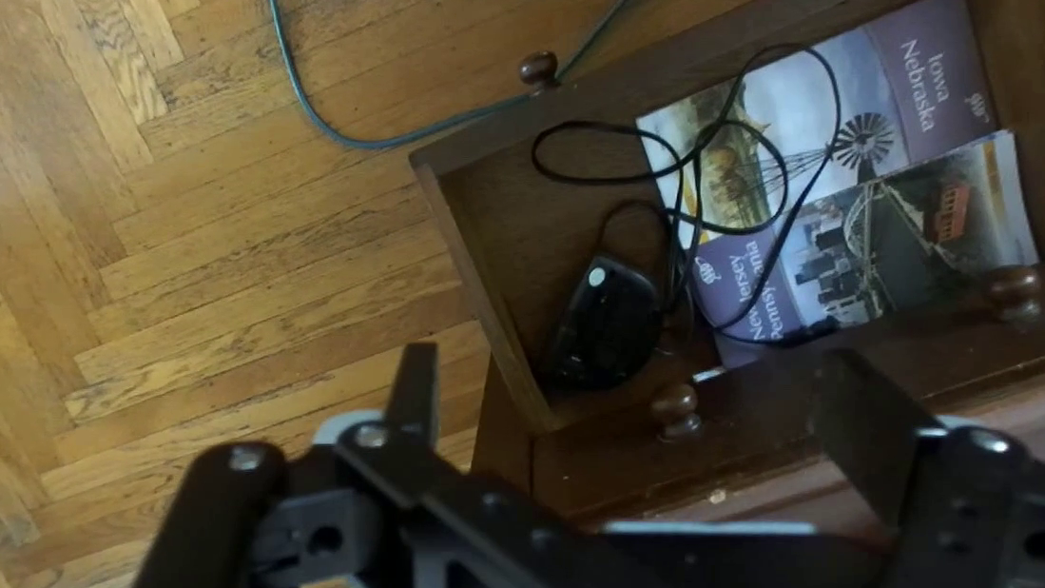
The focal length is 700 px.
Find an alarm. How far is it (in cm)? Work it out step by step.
Pixel: (615, 328)
Endpoints: (578, 389), (640, 271)
Apparent span = √((640 − 578)² + (389 − 271)²) = 133 px
Physical span ≈ 9.6 cm
Distance = focal length × physical span ÷ apparent span = 700 × 9.6 ÷ 133 = 50.5 cm
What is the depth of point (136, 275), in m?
1.035
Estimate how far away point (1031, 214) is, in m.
0.464
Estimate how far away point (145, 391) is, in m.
1.084
